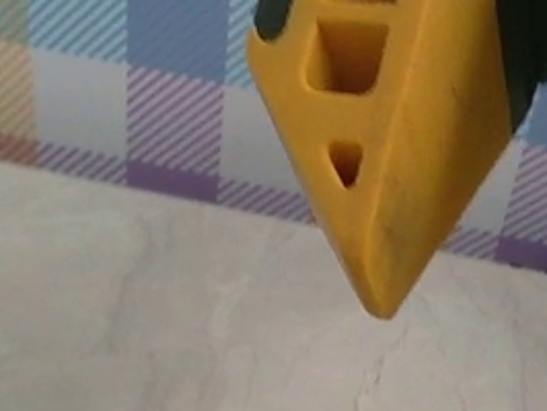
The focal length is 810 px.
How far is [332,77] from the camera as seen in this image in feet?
0.371

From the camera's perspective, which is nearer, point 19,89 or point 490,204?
point 490,204

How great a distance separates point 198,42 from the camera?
720mm

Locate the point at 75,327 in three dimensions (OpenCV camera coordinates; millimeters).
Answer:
(-124, 78, 521)

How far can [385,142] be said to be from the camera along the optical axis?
0.099 metres

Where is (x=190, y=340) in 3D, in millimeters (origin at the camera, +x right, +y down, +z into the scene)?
(-53, 87, 520)

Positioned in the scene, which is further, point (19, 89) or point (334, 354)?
point (19, 89)

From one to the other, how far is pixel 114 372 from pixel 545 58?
38.3cm

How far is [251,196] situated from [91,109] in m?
0.163

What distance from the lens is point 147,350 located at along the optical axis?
507mm

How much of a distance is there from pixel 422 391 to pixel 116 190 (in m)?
0.324

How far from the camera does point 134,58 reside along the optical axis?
0.740 metres

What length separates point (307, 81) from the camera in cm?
10.8

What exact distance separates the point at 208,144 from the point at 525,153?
282mm

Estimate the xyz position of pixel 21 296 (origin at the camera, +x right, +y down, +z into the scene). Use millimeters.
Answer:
(-164, 61, 546)

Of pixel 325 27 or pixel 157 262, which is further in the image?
pixel 157 262

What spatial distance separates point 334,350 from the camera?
523 millimetres

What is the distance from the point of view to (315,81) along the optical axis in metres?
0.110

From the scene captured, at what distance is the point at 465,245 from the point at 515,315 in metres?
0.158

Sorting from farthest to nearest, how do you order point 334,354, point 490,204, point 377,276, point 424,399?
point 490,204 > point 334,354 > point 424,399 > point 377,276

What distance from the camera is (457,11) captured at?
112 mm

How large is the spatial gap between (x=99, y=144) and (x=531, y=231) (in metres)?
0.404

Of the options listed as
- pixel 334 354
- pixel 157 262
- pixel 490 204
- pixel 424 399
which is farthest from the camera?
pixel 490 204
